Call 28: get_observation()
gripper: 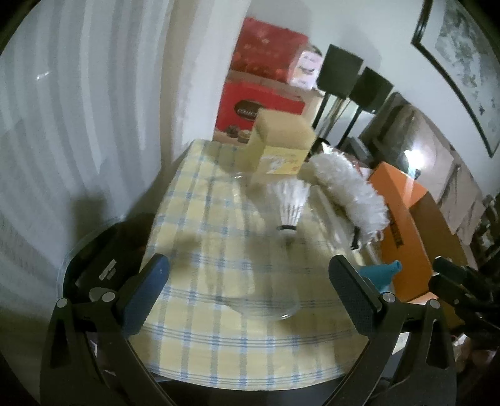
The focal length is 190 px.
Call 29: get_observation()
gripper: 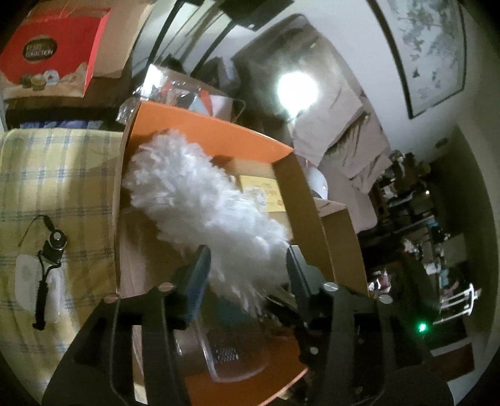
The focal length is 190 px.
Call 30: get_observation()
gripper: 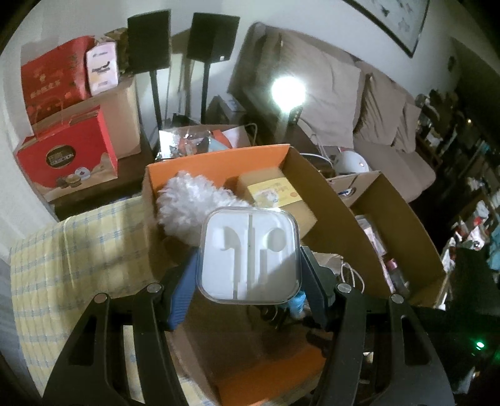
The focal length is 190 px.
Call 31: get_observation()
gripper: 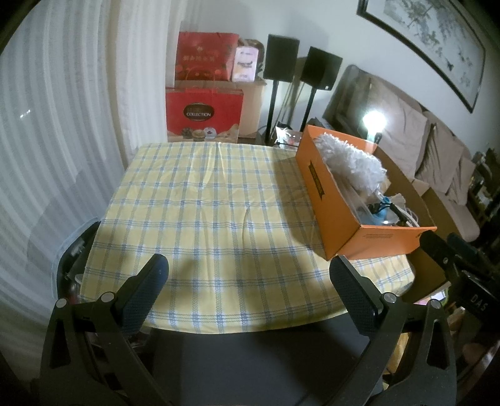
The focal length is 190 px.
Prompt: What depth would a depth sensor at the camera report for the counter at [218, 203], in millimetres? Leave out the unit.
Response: 333

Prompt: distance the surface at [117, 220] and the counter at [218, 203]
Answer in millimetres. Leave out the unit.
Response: 184

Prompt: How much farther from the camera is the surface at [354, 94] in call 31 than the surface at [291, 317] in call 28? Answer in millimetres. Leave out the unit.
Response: 694

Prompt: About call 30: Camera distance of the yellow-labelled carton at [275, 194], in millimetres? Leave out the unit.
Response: 284

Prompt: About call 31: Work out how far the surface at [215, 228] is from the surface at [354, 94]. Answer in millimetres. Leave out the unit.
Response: 1126

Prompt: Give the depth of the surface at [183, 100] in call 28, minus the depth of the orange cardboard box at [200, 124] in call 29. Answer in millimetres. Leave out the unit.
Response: 87

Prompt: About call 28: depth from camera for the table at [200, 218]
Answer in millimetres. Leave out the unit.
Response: 252

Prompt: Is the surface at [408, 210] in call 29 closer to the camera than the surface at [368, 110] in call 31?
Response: no

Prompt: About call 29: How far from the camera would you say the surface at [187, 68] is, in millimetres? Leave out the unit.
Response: 769

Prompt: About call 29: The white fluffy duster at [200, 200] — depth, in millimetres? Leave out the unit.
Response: 144

